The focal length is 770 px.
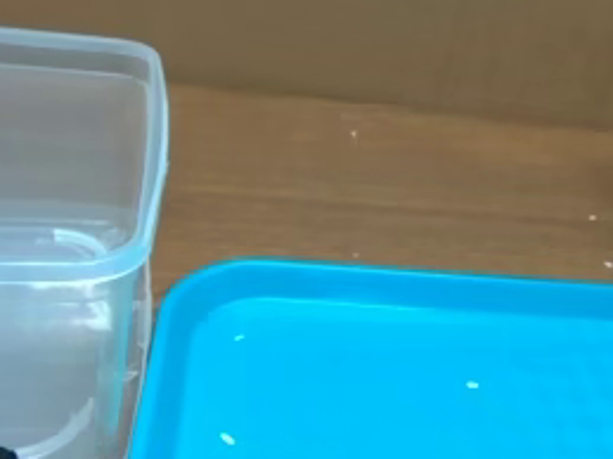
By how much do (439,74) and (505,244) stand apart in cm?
20.3

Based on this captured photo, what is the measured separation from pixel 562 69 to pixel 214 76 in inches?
11.21

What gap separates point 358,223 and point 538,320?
124 mm

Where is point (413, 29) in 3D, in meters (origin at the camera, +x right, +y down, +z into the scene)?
(0.085, -0.158, 0.598)

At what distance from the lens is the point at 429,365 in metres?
0.36

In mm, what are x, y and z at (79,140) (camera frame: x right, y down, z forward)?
(-110, -44, 395)

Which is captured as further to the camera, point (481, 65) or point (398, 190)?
point (481, 65)

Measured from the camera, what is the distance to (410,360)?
14.28 inches

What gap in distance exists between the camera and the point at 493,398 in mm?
348

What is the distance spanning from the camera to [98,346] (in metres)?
0.25

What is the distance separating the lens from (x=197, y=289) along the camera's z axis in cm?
37.2

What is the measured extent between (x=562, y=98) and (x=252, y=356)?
408 millimetres

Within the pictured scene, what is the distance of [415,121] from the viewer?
609 mm

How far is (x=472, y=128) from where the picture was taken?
0.62 metres

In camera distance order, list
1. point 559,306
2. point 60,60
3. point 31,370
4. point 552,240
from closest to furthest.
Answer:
point 31,370, point 60,60, point 559,306, point 552,240

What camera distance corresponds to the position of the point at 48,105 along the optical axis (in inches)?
15.06

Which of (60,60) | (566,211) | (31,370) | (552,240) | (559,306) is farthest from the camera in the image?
(566,211)

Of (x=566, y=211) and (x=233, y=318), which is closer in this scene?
(x=233, y=318)

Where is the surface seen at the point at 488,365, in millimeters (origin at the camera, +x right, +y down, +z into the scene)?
(89, 66, 368)

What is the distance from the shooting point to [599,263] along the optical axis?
465 millimetres

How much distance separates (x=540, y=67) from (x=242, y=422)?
0.43 meters

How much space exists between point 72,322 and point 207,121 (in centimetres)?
33.6

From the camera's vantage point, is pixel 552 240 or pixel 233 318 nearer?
pixel 233 318
